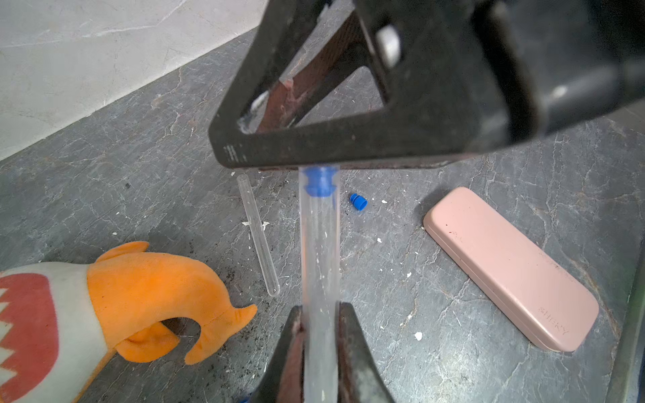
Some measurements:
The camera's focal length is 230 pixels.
<question>What distance is the empty tube near (258,233) from the camera at, in inches? Roughly is fine.</question>
<answer>11 inches</answer>
<question>Measure the width of the pink case near (509,265) from the image. In inches, please. Roughly is fine.</question>
<answer>3 inches</answer>
<question>distance camera the loose stopper near (358,202)
In inches, please. Roughly is fine.</question>
<answer>11 inches</answer>
